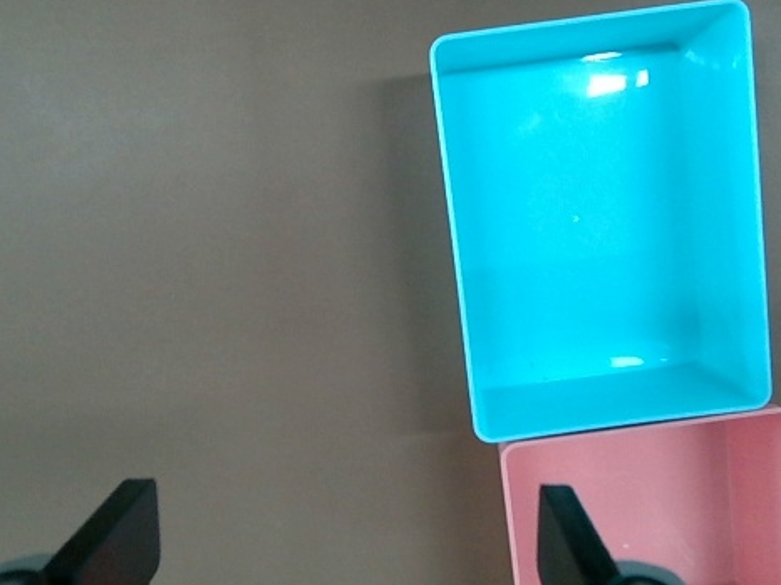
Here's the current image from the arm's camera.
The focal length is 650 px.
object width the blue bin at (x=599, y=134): 25 centimetres
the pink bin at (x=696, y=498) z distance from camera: 62 centimetres
